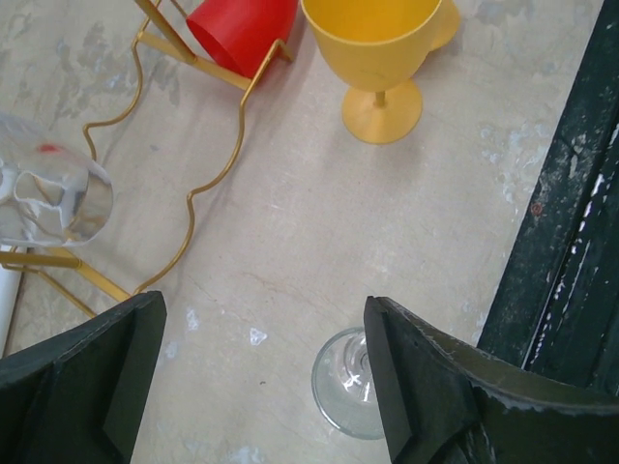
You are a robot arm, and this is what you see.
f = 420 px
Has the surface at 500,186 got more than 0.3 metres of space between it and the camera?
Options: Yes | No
Yes

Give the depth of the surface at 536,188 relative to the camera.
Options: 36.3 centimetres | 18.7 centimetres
36.3 centimetres

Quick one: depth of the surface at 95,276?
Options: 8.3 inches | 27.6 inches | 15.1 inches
15.1 inches

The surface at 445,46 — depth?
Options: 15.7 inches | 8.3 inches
15.7 inches

